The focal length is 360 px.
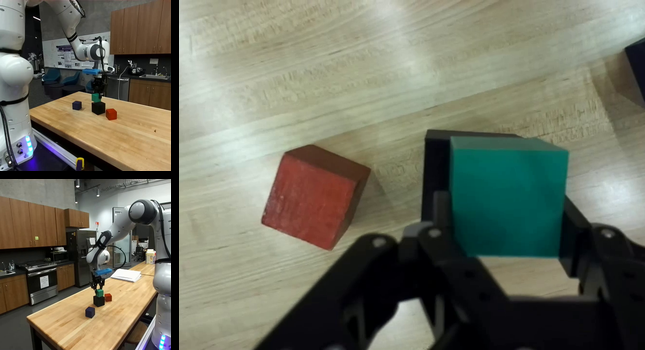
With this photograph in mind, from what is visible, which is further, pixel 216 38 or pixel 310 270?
pixel 310 270

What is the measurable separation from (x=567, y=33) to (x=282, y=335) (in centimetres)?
25.3

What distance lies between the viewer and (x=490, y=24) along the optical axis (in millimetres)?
248

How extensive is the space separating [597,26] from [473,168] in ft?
0.574

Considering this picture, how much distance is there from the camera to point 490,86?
0.257m

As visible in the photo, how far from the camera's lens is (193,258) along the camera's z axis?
30.9 centimetres

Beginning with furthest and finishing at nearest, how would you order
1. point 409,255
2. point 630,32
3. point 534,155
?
point 630,32 → point 534,155 → point 409,255

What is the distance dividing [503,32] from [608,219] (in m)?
0.163

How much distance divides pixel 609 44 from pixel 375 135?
0.180 m

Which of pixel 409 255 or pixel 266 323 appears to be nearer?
pixel 409 255

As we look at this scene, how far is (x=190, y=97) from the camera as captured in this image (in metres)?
0.280

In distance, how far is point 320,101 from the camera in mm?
272

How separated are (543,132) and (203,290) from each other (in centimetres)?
30.7

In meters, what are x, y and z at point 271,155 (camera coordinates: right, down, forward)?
(-0.108, -0.015, 0.284)

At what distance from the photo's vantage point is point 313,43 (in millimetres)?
263

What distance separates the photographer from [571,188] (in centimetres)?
26.5

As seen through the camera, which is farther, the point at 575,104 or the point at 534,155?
the point at 575,104

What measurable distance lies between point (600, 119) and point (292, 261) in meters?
0.266

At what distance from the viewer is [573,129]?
0.257 meters

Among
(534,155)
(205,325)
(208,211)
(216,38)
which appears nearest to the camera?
(534,155)

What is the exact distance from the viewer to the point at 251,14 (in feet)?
0.861

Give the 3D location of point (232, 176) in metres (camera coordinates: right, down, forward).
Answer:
(-0.141, 0.001, 0.291)

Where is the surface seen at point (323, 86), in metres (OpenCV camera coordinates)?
(-0.065, -0.066, 0.269)
